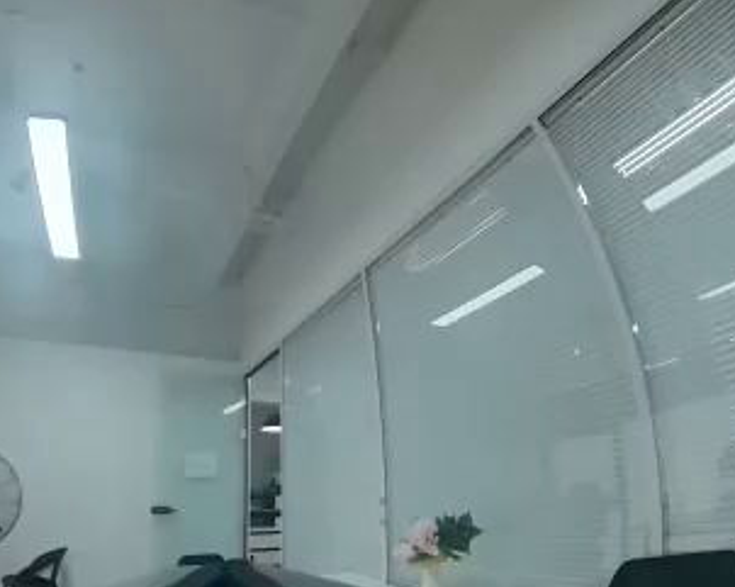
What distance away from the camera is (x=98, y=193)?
2.269m

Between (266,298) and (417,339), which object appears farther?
(266,298)

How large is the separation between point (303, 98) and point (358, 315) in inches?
51.73

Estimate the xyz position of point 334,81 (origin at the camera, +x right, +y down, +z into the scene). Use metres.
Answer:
(-0.132, -1.332, 2.303)

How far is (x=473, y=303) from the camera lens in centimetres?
145.3

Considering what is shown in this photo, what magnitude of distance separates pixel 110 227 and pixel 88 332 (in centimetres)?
99.8

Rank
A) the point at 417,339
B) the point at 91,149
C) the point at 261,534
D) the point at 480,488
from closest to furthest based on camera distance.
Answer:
the point at 480,488
the point at 417,339
the point at 91,149
the point at 261,534

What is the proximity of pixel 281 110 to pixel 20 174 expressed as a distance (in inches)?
72.81

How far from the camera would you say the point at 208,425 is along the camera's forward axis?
9.679 feet

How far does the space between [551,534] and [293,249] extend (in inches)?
97.39

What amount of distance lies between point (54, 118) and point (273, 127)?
1.295 m

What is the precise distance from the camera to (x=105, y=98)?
1771 millimetres

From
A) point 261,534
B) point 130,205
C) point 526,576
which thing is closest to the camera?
point 526,576

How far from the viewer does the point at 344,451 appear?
1.861 m

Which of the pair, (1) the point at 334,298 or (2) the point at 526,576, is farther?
(1) the point at 334,298

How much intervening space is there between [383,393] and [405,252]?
66.8 centimetres

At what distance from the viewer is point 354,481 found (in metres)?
1.728

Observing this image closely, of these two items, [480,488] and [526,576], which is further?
[480,488]

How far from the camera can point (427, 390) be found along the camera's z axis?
1.530m

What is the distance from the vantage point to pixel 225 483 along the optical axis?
9.187 feet

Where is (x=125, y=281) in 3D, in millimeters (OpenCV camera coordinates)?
(-2290, -214, 3079)

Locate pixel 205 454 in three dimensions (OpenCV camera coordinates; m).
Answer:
(-1.371, 1.412, 2.812)

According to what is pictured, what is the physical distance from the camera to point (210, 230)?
298.6 cm
